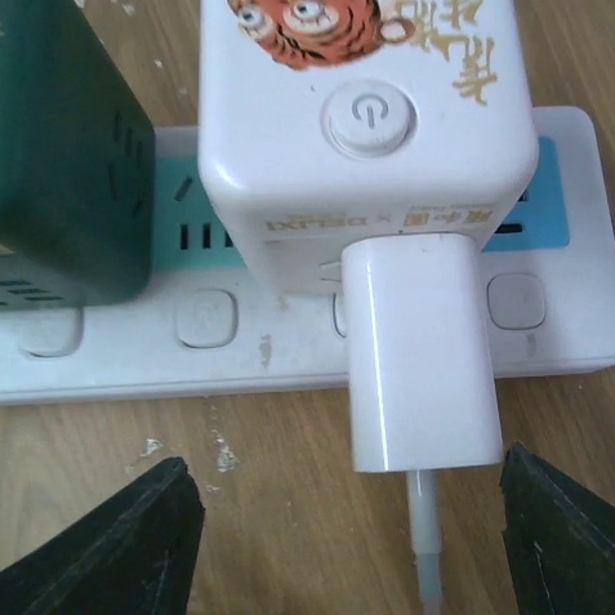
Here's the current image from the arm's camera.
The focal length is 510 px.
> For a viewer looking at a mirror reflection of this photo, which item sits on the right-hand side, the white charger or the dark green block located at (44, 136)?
the dark green block
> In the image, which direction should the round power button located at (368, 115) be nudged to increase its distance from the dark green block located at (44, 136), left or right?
right
